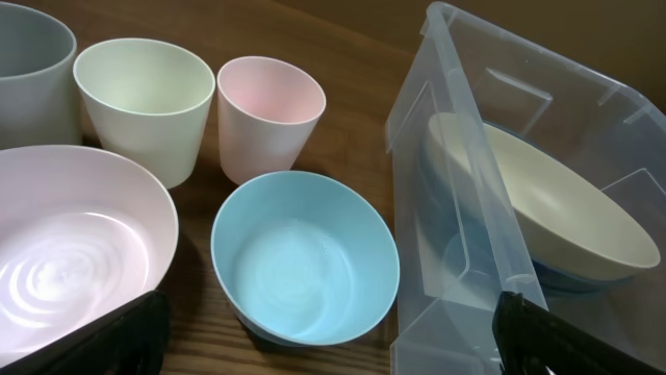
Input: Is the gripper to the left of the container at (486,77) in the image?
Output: yes
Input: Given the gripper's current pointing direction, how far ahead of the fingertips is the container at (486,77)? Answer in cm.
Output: 31.4 centimeters or so.
